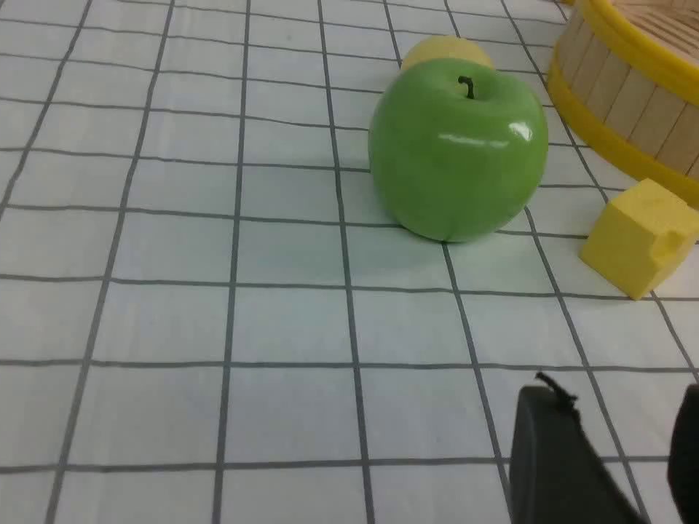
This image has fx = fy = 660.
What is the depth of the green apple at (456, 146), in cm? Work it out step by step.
Physical size: about 7.8 cm
Endpoints: (430, 237), (481, 65)
Apparent size = sqrt((481 - 430)^2 + (237 - 65)^2) = 179 px
Distance from the camera = focal length * physical size / apparent size = 660 * 7.8 / 179 = 28.8 cm
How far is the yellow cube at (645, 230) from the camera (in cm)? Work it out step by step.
Physical size: about 4.8 cm
Endpoints: (611, 281), (672, 193)
Apparent size = sqrt((672 - 611)^2 + (281 - 193)^2) = 107 px
Distance from the camera = focal length * physical size / apparent size = 660 * 4.8 / 107 = 29.6 cm
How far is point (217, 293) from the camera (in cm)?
26.4
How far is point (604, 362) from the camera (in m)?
0.272
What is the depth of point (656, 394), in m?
0.264
